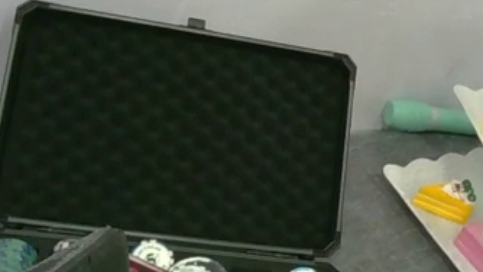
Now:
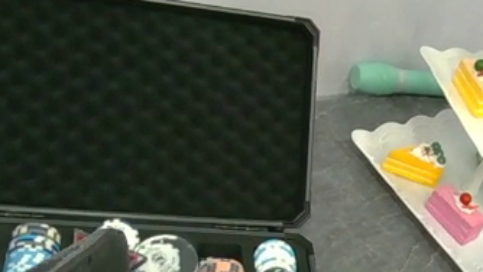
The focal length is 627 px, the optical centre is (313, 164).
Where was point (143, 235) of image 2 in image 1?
[178, 256]
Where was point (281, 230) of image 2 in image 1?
[311, 259]
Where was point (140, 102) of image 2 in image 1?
[182, 128]
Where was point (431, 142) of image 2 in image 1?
[462, 179]
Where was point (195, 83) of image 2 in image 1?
[235, 112]
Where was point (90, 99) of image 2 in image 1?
[134, 123]
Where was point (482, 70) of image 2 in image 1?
out of view
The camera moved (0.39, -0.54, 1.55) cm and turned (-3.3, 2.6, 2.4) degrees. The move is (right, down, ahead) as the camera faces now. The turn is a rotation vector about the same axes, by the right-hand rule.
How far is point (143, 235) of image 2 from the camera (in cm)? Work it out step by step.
Same point in image 1: (178, 256)
Lens distortion: small
Corrected for the turn = (178, 256) rotated by (3.3, -2.6, -2.4) degrees = (152, 226)
Disparity in x = 152 - 143 = 9 px, too small to triangulate
Depth by eye ≈ 55.7 cm
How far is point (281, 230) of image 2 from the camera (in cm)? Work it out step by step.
Same point in image 1: (311, 259)
Lens distortion: small
Corrected for the turn = (311, 259) rotated by (3.3, -2.6, -2.4) degrees = (286, 223)
Disparity in y = 223 - 230 = -7 px, too small to triangulate
Depth by eye ≈ 60.7 cm
